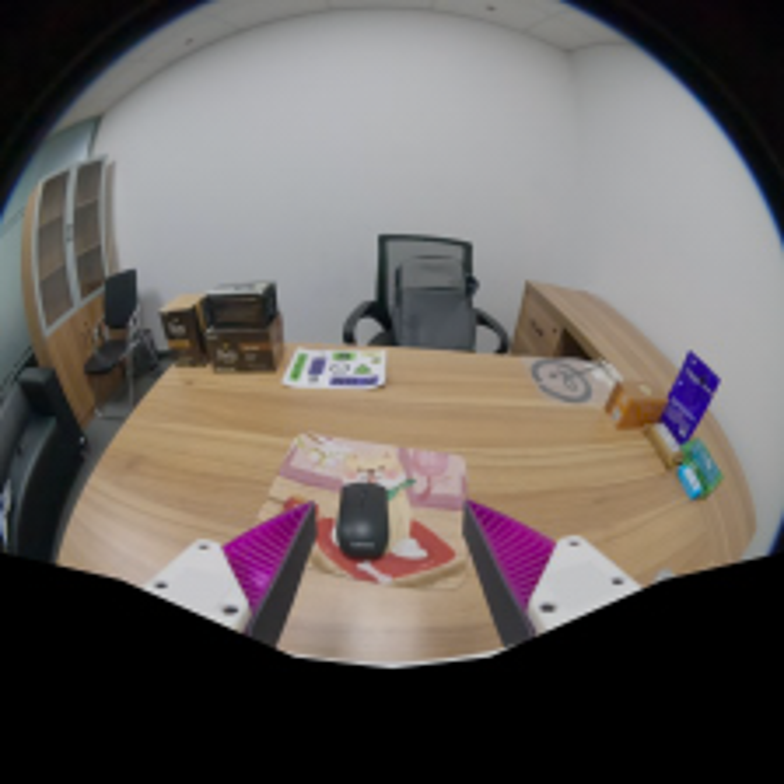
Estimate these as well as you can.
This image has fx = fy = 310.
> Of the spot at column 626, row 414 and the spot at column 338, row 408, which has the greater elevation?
spot at column 626, row 414
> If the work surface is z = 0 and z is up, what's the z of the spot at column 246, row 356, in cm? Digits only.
3.8
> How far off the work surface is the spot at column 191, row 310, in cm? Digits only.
13.7
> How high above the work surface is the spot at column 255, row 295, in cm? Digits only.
16.2
